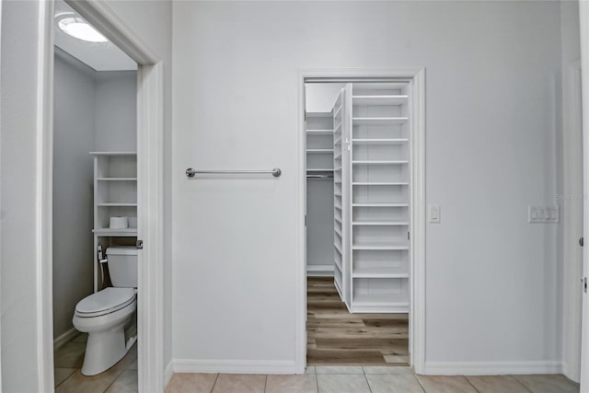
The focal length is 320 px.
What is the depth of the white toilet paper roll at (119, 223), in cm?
284.2
